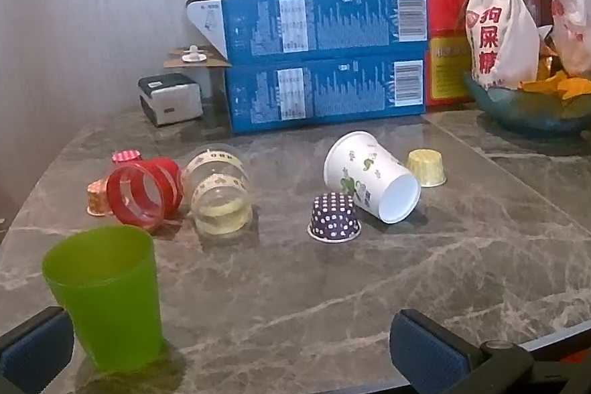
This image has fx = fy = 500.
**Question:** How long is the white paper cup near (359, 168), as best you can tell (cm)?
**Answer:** 9.7

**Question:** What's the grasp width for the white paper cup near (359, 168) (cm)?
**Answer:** 5.6

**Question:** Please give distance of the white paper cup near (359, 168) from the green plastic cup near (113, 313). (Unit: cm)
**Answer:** 26.3

